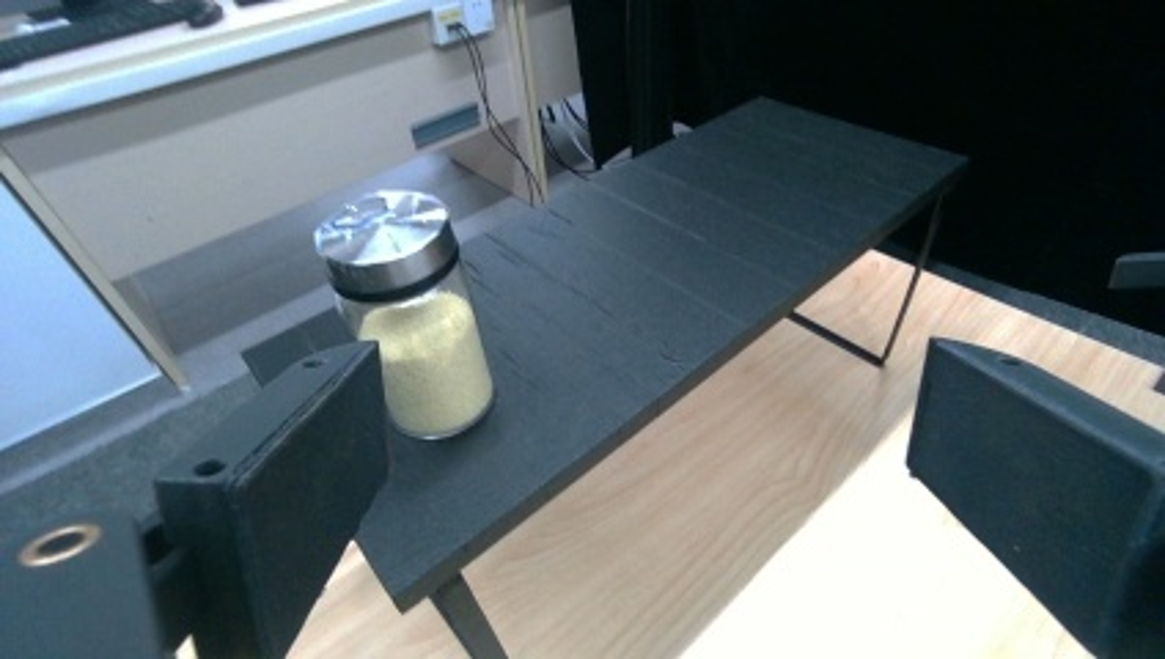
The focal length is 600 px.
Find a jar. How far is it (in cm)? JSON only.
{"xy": [402, 314], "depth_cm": 21.4}
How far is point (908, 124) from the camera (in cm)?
124.2
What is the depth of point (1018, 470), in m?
0.076
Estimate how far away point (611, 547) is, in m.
0.427
